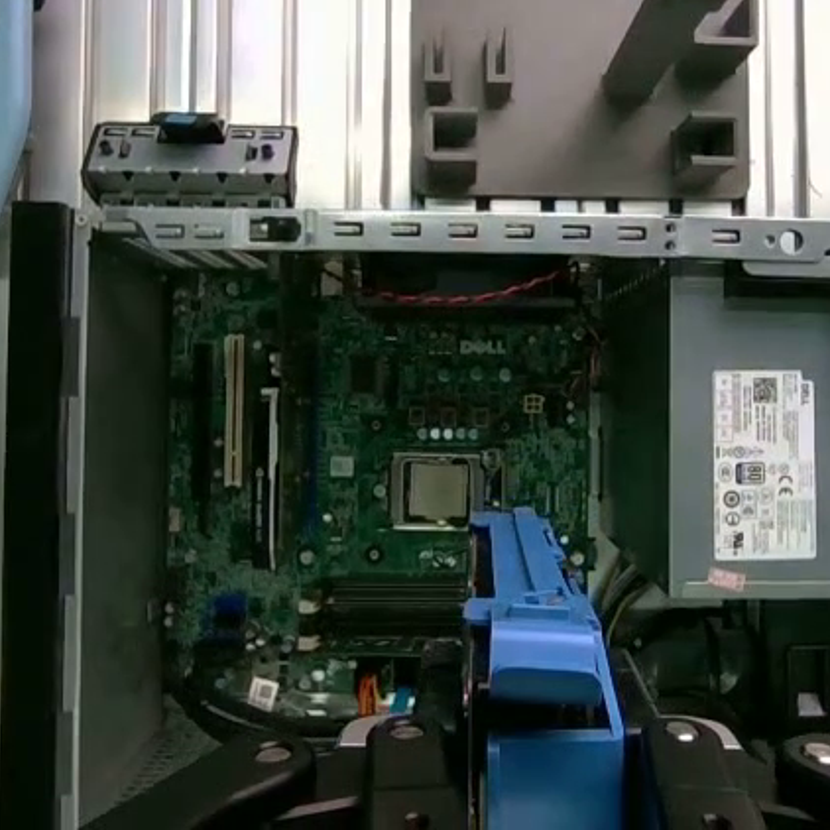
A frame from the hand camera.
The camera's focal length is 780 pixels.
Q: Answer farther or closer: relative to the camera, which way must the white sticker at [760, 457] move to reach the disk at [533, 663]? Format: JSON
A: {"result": "closer"}
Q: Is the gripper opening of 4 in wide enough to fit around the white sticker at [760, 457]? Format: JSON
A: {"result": true}
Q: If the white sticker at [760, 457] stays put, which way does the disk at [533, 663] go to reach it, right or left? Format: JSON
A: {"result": "right"}
